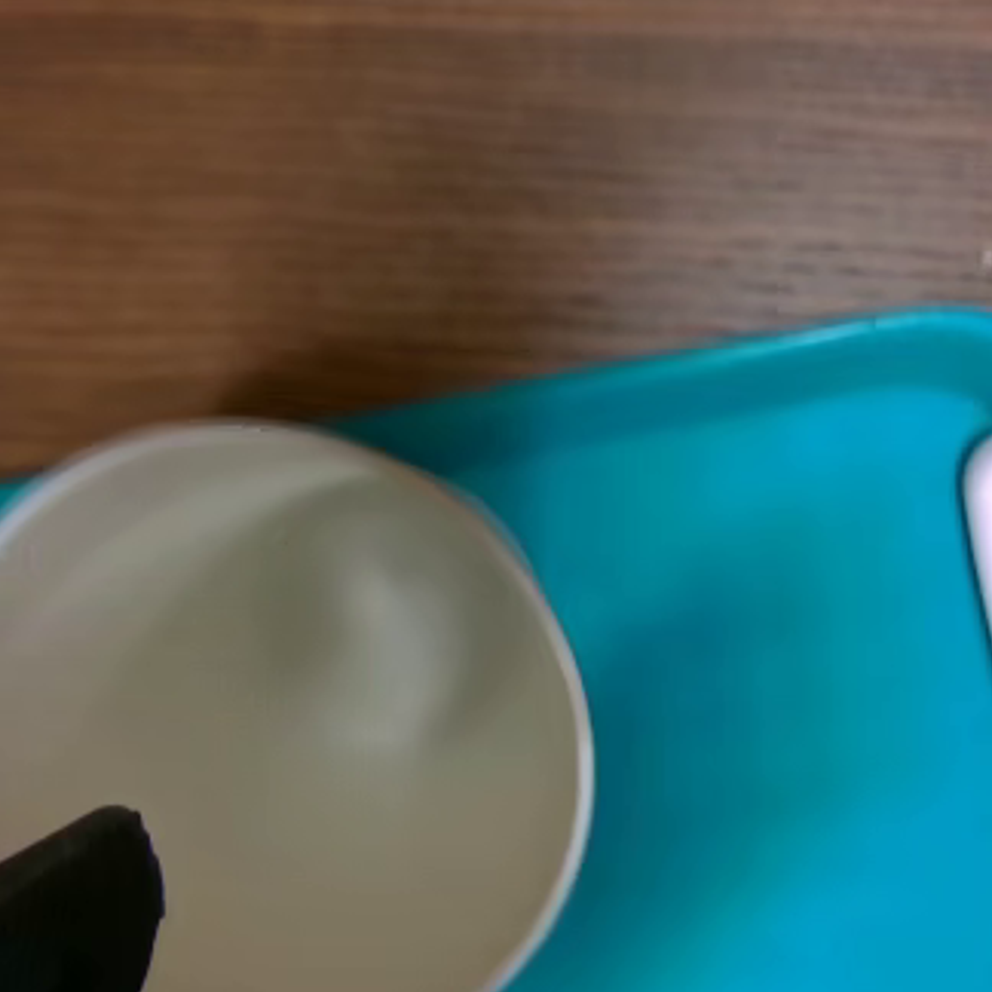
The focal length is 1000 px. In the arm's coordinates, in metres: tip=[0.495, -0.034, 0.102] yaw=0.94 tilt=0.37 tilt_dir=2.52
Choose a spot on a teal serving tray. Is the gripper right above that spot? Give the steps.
Teal serving tray: pixel (721, 491)
Going straight down, the gripper lands at: (577, 802)
Offset right in the picture ≈ 0.027 m
Offset up in the picture ≈ 0.029 m
Picture right, in the arm's axes = (cos(yaw), sin(yaw)) = (cos(0.94), sin(0.94)) = (0.590, 0.808)
Picture up, in the arm's axes = (-sin(yaw), cos(yaw)) = (-0.808, 0.590)
Move = offset right × picture right + offset up × picture up = 0.027 × (0.590, 0.808) + 0.029 × (-0.808, 0.590) = (-0.008, 0.039) m
Target = tip + move = (0.495, -0.034) + (-0.008, 0.039) = (0.487, 0.005) m
Length of the move = √((-0.008)² + 0.039²) = 0.040 m
Lined up (within 0.02 m)? 0.040 ≥ 0.02, so no
